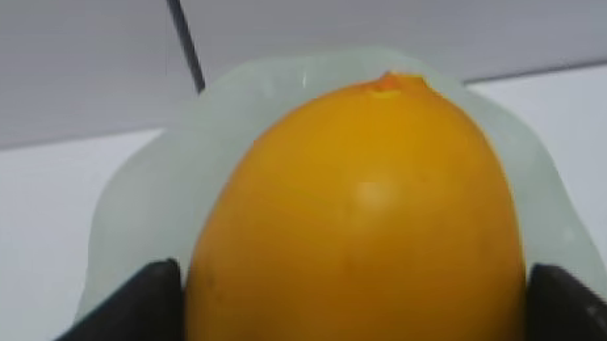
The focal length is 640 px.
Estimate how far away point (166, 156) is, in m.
0.275
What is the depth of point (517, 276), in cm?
11.0
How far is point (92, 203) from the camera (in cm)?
32.4
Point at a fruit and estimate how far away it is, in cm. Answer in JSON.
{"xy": [356, 282], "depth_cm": 9.4}
